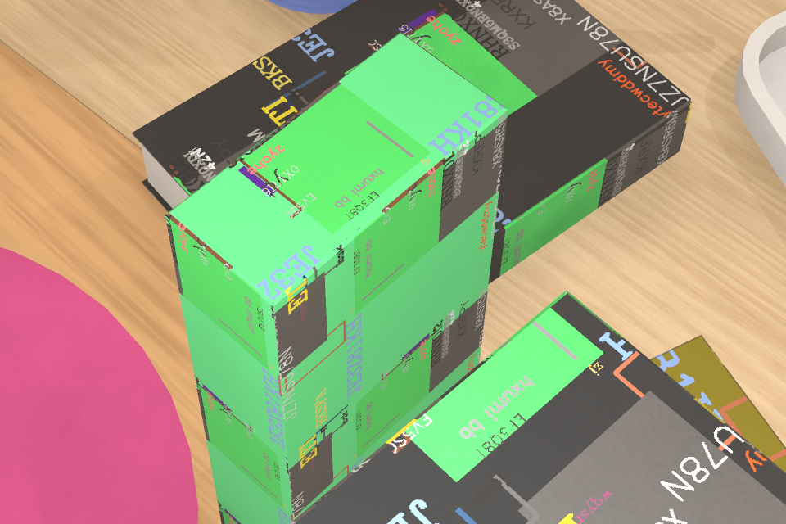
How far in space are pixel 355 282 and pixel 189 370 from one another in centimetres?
18.6

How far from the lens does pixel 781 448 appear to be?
377 mm

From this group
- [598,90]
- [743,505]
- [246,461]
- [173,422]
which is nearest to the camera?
[743,505]

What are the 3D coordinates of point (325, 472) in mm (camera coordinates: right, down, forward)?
(-20, 62, 465)

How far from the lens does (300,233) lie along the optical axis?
38.2 cm

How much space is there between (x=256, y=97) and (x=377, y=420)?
0.571 feet

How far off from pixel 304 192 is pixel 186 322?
60mm

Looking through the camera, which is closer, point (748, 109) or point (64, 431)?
point (64, 431)

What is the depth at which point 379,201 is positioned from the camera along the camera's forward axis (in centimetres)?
38.8

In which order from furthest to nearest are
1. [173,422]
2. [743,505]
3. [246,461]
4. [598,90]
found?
[598,90], [173,422], [246,461], [743,505]

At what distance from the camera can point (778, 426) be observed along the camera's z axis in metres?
0.559

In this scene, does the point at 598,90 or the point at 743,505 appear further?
the point at 598,90

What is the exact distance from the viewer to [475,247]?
0.447 m

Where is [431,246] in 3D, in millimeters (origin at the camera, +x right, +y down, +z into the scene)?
(10, -4, 422)

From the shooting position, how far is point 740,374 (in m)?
0.571

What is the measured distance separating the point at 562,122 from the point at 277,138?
0.715ft

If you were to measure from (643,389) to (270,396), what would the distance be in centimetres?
19.1

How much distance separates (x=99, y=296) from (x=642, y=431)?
1.260ft

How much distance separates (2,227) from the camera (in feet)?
1.983

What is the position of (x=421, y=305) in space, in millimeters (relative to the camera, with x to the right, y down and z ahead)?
(8, 12, 443)

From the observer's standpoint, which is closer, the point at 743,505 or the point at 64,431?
the point at 743,505

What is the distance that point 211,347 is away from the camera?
1.390ft

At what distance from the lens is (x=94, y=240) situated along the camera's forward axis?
1.974 feet
